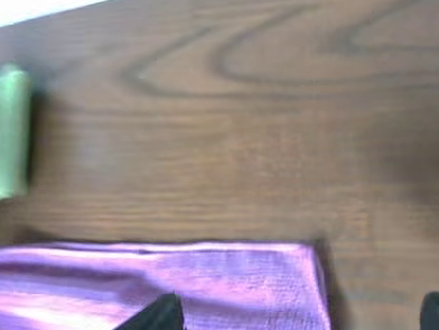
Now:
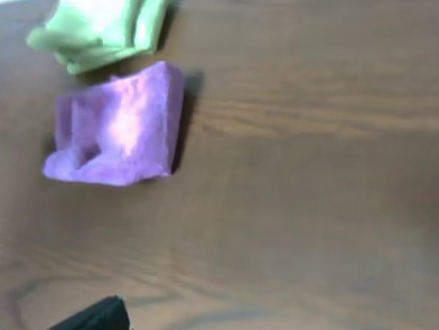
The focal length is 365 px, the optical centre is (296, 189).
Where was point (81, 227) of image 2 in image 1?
out of view
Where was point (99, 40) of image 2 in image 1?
out of view
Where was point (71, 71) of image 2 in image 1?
out of view
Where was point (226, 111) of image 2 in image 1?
hidden
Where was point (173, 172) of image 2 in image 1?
out of view
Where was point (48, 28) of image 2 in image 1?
out of view
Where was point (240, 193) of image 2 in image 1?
out of view
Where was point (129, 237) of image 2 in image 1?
out of view
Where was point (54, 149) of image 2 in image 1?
out of view
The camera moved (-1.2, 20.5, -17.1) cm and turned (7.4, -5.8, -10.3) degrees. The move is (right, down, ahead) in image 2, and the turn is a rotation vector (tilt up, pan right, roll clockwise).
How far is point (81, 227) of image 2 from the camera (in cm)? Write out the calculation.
Match in image 1: out of view, so can't triangulate
Depth by eye ~ 41.0 cm
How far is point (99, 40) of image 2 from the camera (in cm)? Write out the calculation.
Match in image 1: out of view, so can't triangulate
Depth by eye ~ 49.9 cm
